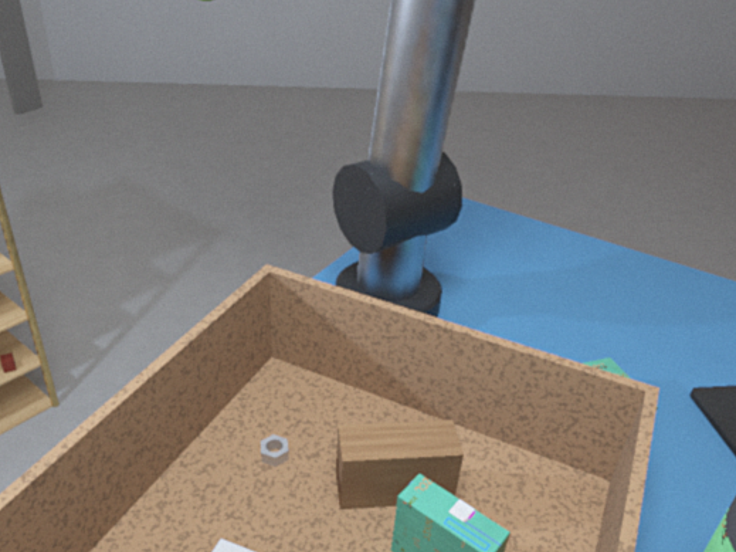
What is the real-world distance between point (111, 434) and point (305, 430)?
205 millimetres

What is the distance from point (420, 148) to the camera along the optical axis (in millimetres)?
707

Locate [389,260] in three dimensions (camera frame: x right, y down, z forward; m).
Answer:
(0.025, -0.018, 0.789)

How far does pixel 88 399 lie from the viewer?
1.655 metres

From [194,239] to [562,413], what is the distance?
189.4cm

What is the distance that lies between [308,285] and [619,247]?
569 mm

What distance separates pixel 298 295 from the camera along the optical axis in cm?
70.4

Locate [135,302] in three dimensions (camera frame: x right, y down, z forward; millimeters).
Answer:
(-698, 81, 2003)

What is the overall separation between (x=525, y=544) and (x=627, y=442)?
12.9 centimetres

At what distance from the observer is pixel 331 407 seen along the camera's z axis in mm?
705

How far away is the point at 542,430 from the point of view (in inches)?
25.65

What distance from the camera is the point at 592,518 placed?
1.994 feet

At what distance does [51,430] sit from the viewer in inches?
61.51

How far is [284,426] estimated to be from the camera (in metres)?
0.679

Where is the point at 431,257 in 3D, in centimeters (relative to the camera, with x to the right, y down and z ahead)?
(9.3, -2.7, 98.1)

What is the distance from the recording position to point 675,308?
2.979 ft

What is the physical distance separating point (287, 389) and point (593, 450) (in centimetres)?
31.7

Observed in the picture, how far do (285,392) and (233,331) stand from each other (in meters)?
0.099
